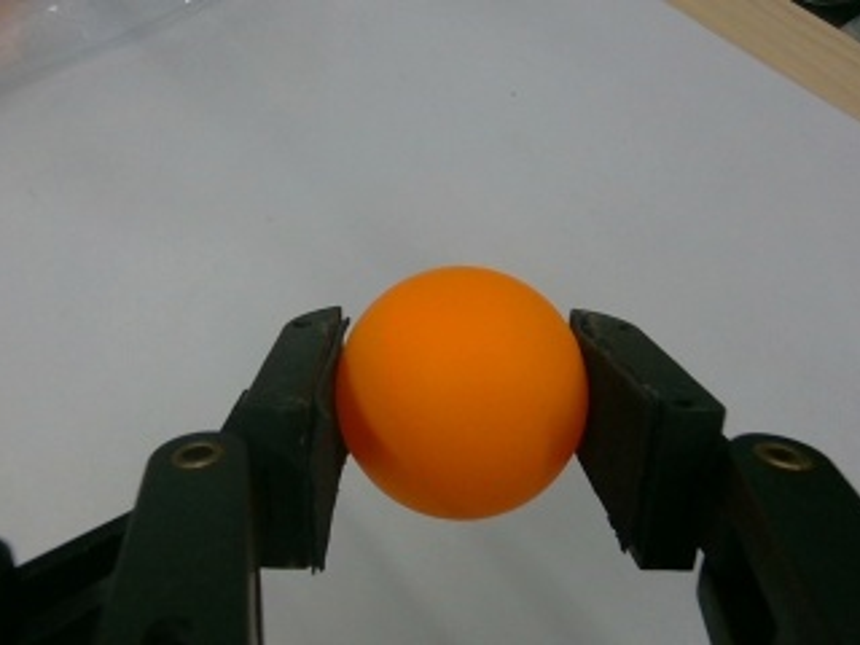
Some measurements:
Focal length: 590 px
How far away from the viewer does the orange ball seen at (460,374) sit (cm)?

Around 7.2 centimeters.

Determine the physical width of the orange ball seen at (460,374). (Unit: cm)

Around 3.5 centimeters.

